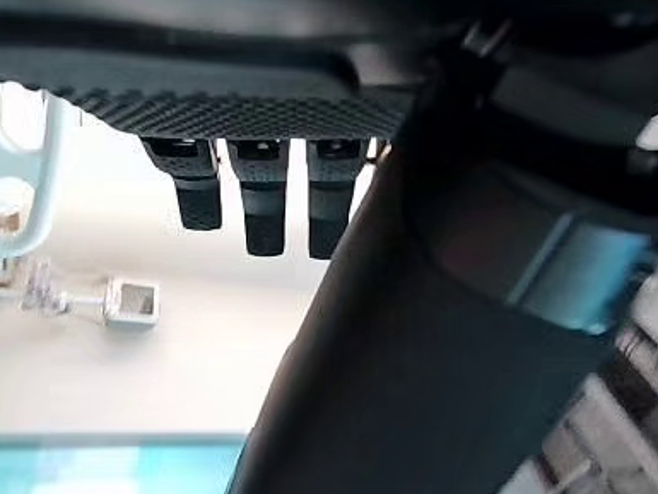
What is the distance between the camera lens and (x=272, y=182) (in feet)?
0.491

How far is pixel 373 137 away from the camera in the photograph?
8.6 cm

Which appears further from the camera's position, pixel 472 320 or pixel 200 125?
pixel 200 125

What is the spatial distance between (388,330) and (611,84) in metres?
0.033

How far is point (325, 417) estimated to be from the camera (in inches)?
2.64

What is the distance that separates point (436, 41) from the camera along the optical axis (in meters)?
0.057

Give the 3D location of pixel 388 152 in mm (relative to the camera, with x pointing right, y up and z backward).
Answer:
(7, 11, -67)

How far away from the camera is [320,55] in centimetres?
5.8

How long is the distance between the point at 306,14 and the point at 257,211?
4.55 inches

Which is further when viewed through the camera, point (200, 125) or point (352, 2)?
point (200, 125)

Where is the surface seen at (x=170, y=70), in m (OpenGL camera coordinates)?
(-0.018, 0.020, -0.061)

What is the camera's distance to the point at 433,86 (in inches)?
2.41

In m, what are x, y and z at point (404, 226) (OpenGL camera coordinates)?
(0.008, 0.002, -0.061)

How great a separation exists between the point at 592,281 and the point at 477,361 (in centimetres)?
1.5

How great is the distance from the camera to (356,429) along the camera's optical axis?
0.067 m

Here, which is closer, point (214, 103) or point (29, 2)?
point (29, 2)

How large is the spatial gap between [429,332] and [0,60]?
2.19 inches

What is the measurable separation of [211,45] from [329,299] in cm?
3.2

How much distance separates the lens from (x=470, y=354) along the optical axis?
0.198ft

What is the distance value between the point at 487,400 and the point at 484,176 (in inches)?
1.04

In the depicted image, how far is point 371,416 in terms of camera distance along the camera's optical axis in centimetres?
6.5
